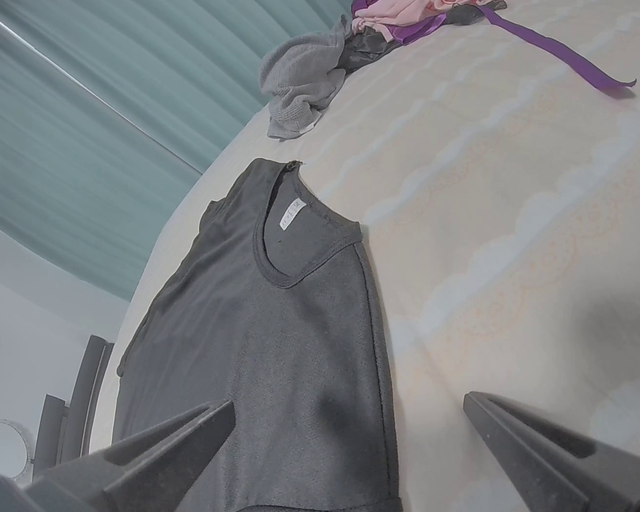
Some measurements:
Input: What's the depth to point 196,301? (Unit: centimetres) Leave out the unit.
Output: 28.7
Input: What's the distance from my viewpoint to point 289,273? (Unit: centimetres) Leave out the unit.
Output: 19.1
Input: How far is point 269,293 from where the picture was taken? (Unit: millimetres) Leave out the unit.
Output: 192
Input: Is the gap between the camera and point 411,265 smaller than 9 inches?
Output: Yes.
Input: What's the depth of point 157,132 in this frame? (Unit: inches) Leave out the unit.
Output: 55.7
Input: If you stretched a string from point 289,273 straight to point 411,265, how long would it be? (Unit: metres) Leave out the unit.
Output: 0.098
